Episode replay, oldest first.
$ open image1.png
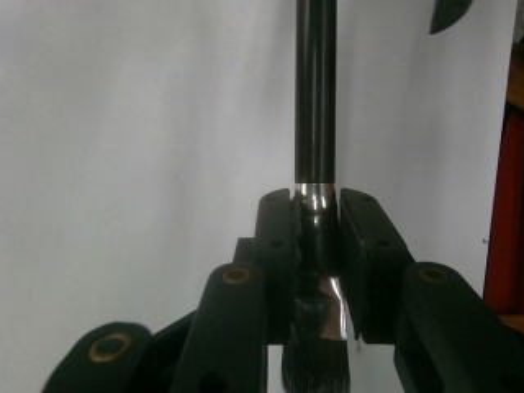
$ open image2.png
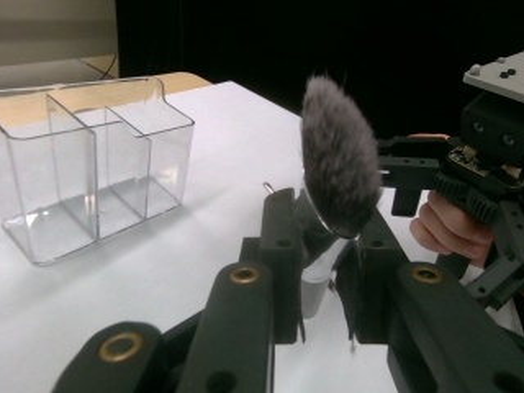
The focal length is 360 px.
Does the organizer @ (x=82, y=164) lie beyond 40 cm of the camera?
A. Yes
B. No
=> B
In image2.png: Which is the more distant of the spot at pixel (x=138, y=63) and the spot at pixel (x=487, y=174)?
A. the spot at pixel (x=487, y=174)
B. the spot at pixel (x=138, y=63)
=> B
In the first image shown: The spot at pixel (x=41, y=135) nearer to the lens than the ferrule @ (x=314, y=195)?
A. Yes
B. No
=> B
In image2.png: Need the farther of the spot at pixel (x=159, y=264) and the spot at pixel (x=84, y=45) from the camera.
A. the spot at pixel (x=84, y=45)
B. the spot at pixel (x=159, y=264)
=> A
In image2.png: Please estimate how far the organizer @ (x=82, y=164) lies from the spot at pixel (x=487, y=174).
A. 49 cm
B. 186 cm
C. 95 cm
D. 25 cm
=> D
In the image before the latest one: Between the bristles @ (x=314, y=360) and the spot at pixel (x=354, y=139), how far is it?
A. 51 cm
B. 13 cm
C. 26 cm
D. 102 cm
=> B
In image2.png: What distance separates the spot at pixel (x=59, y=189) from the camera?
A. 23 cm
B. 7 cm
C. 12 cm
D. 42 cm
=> A
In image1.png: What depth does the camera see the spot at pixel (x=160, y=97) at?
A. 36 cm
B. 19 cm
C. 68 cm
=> B
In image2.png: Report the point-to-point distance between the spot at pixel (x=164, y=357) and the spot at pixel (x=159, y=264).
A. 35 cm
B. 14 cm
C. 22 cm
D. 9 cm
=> C
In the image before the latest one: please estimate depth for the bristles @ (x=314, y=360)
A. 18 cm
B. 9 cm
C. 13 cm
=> B
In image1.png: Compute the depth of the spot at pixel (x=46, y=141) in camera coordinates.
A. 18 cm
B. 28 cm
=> A
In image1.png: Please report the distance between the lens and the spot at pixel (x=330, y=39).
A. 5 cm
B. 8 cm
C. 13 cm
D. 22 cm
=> B
